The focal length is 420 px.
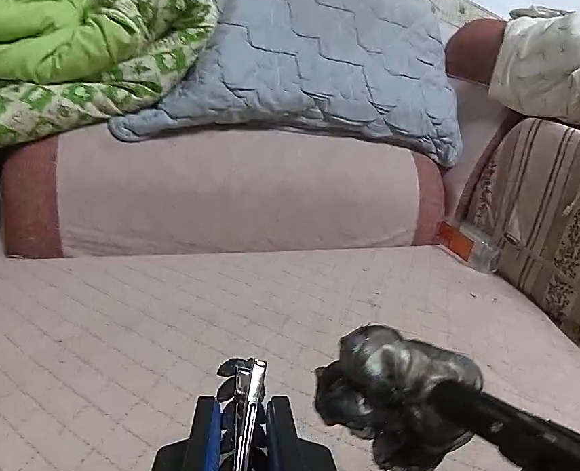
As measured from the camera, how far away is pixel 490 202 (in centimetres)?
78.0

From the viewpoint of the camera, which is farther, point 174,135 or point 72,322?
point 174,135

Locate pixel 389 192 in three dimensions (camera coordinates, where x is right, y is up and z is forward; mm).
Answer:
(182, 83, 753)

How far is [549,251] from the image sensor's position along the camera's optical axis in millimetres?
656

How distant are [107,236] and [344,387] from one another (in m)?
0.476

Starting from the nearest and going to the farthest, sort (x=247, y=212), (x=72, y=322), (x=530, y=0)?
(x=72, y=322), (x=247, y=212), (x=530, y=0)

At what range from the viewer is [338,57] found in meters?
0.700

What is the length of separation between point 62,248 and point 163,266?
0.160 meters

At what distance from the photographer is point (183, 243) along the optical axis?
619mm

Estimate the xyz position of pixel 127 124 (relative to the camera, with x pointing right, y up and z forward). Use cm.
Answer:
(-23.2, 17.0, 56.5)

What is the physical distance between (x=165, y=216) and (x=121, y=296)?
0.546 feet

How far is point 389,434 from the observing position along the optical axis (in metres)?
0.202

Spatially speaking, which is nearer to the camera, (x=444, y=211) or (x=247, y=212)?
(x=247, y=212)

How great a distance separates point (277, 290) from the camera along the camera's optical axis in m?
0.550

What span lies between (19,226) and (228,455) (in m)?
0.574

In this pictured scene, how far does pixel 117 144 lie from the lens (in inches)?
22.19

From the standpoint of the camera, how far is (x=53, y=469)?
23.8 centimetres

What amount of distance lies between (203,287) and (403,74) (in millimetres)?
567

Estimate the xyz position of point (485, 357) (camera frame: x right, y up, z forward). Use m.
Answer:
(0.261, -0.149, 0.489)

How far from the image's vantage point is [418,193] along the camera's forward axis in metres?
0.787

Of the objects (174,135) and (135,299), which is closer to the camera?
(135,299)

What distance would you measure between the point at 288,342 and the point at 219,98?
366 mm

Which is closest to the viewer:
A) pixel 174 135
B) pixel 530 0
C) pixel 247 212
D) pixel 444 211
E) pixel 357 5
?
pixel 174 135
